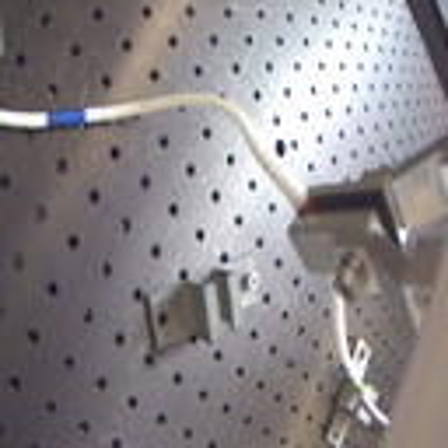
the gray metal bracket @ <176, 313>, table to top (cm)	2.9
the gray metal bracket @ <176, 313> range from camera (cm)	24.6
